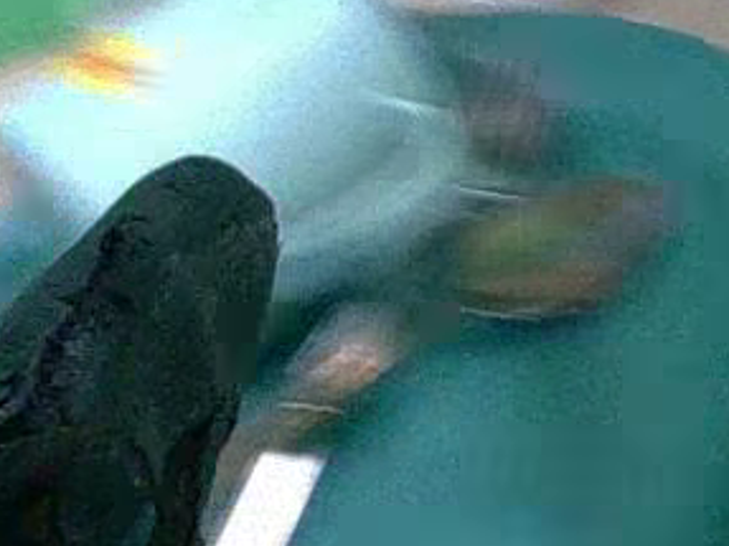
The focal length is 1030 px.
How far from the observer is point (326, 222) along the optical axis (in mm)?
207

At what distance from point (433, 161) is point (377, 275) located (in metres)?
0.03

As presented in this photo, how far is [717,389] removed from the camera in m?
0.19

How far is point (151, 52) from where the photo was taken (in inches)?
8.26

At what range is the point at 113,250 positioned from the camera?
0.08 m

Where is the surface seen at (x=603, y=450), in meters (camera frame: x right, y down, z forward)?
(0.046, 0.034, 0.198)

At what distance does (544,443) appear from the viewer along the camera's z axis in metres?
0.20

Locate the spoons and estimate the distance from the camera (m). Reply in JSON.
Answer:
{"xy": [494, 270], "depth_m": 0.228}

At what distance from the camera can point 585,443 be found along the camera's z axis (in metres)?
0.20

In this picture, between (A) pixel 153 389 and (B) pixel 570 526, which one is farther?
(B) pixel 570 526

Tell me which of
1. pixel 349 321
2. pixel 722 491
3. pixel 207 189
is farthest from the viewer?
pixel 349 321

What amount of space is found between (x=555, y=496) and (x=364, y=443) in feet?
0.14

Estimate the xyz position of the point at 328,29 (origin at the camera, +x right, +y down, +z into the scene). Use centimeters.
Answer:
(-0.7, -5.1, 21.5)

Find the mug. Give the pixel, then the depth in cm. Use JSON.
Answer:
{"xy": [237, 102], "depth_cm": 20.4}

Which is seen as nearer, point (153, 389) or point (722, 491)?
point (153, 389)

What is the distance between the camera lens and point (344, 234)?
0.684 feet

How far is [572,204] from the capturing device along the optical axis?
0.24 meters

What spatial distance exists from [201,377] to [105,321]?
0.041 feet

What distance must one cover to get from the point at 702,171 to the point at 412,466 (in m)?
0.09
